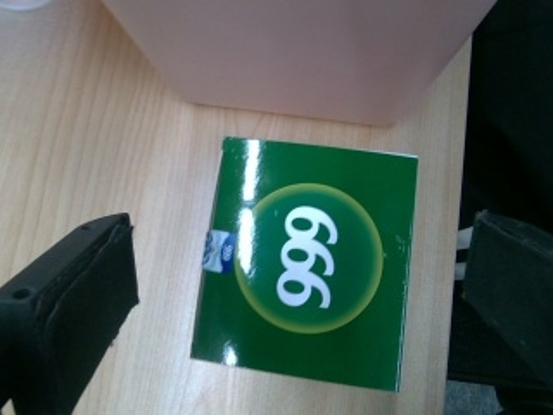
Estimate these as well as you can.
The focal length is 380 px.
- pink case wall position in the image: (301, 52)
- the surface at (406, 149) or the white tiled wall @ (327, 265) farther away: not found
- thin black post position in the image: not in view
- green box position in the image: (308, 263)
